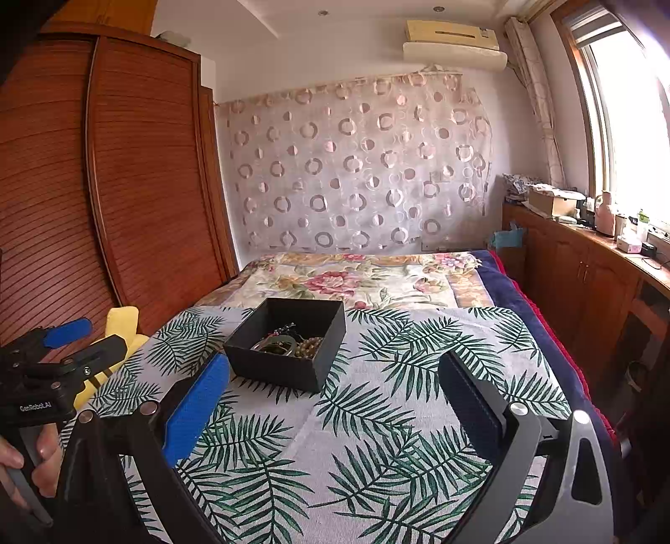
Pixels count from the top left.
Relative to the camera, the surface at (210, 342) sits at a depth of 40 cm.
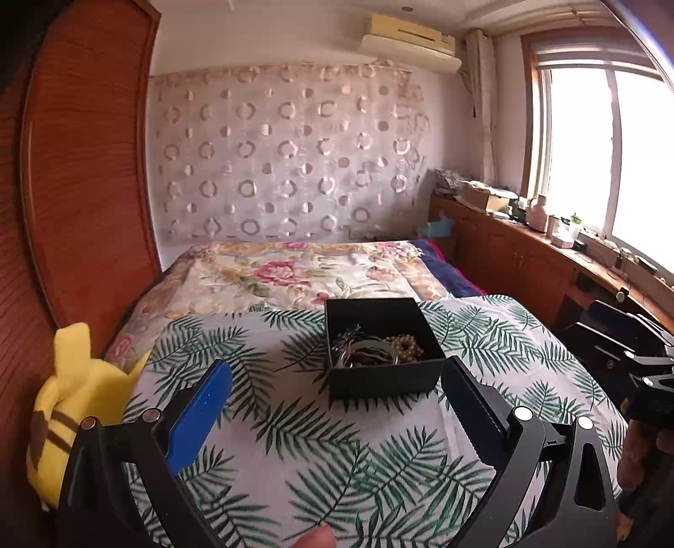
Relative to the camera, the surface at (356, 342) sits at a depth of 33 cm.
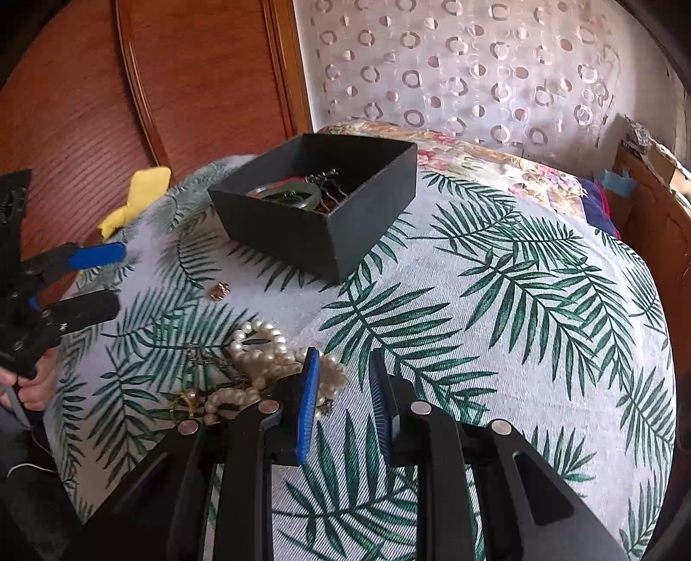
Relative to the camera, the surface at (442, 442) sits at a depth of 6 cm.
